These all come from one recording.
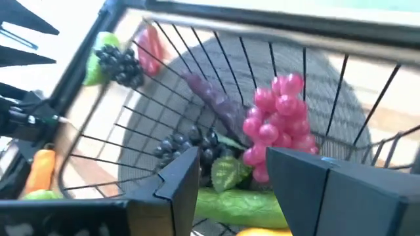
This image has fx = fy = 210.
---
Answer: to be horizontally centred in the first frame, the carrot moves right.
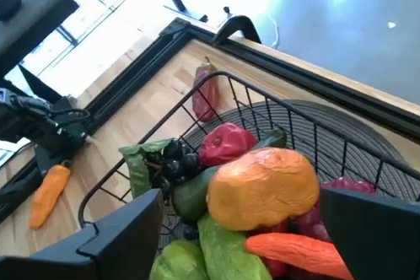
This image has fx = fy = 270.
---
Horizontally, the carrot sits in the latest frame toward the right.
